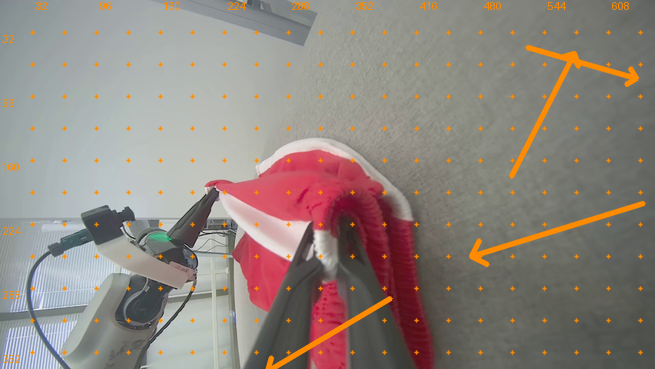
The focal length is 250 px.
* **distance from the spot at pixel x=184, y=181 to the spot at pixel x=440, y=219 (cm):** 96.7
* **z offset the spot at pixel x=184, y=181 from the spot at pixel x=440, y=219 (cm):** 78.5
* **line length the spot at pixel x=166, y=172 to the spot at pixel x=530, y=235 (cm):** 97.6
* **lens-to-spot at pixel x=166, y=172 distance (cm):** 83.8
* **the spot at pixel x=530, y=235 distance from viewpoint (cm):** 8.1
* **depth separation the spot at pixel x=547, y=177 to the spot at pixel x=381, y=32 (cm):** 8.2
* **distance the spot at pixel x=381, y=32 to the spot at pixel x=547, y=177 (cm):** 13.5
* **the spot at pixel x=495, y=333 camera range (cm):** 8.9
